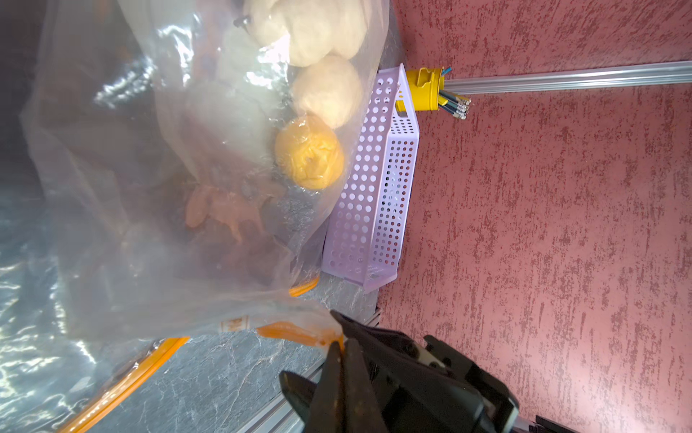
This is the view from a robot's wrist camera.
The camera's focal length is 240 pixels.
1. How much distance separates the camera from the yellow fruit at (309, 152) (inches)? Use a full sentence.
The distance from the camera to the yellow fruit at (309, 152) is 9.4 in.
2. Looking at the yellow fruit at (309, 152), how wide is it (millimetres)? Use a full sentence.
Side to side, the width of the yellow fruit at (309, 152) is about 74 mm.
